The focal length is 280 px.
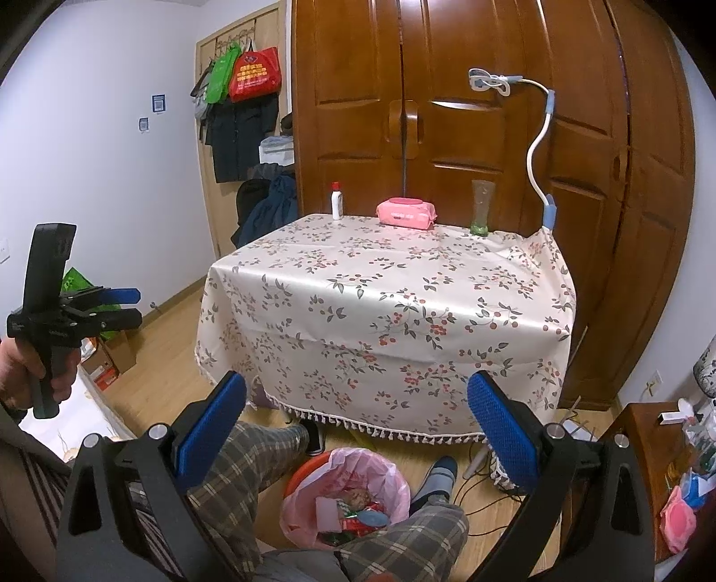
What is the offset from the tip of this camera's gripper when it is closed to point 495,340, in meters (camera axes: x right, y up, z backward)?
(0.231, -0.032, -0.279)

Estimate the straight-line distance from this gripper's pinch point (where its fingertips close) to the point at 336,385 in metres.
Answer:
0.533

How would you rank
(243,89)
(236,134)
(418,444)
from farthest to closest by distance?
1. (236,134)
2. (243,89)
3. (418,444)

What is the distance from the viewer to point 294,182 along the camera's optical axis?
109.7 cm

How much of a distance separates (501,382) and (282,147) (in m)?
1.360

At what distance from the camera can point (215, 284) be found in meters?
0.646

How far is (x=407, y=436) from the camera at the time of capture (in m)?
0.633

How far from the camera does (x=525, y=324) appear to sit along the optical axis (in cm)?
37.9

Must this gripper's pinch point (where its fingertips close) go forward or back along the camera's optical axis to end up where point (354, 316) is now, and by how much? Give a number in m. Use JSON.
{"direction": "forward", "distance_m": 0.373}

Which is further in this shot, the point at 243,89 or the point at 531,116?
the point at 243,89

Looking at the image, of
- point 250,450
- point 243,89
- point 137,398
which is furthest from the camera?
point 243,89

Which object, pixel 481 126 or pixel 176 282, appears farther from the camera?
pixel 176 282

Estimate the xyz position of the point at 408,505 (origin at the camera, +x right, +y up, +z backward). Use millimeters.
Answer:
(132, -497, -517)

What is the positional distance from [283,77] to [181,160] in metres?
1.027

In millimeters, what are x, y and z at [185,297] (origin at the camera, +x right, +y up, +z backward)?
(-1430, 10, -2033)

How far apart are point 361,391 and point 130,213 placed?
6.455 feet

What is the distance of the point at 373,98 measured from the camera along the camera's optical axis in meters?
0.715

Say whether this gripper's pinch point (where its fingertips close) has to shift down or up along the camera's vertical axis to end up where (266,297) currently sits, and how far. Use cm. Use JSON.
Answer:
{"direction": "up", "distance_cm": 3.9}

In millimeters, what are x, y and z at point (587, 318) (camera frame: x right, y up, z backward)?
(877, -76, -755)

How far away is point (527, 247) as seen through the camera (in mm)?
609

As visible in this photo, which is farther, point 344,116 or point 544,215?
point 344,116

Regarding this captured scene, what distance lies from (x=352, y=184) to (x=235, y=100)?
1.139 metres

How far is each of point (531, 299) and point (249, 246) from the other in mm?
705

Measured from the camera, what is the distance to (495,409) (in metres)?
0.089

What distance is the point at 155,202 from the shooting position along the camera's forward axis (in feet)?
5.170

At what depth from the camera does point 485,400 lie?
0.317ft

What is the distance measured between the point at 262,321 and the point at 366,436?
1.989 feet
